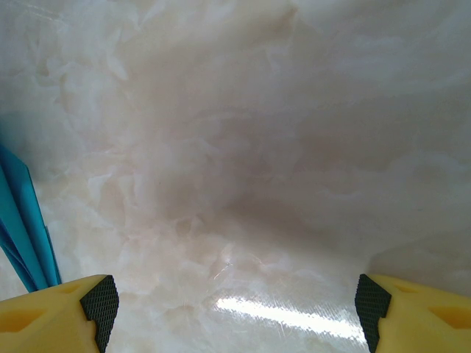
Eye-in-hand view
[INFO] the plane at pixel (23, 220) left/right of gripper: left
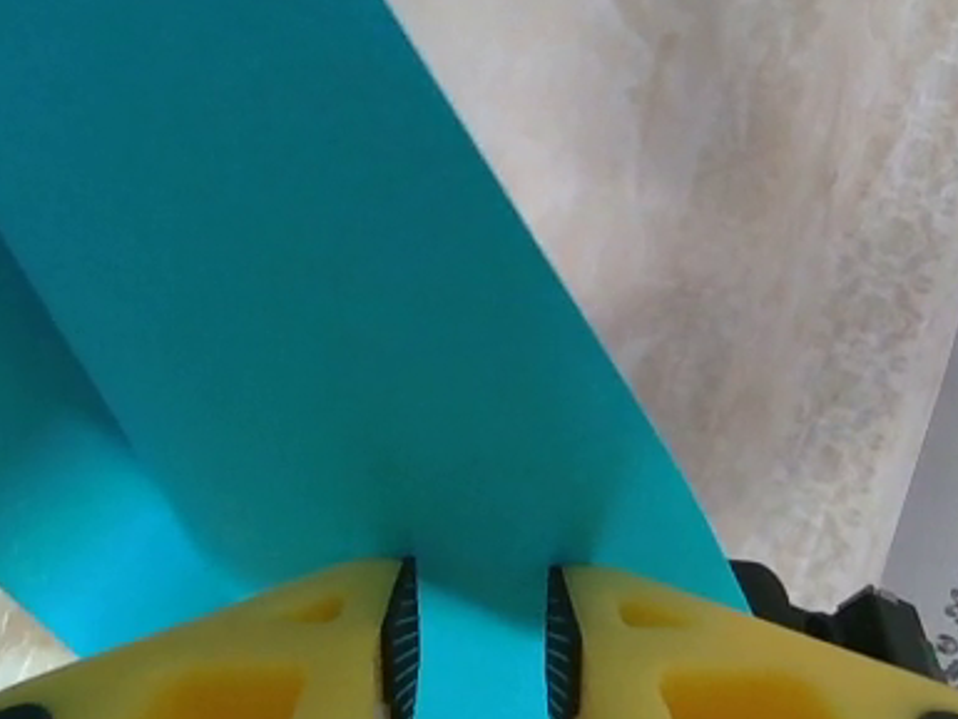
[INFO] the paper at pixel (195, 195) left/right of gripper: left
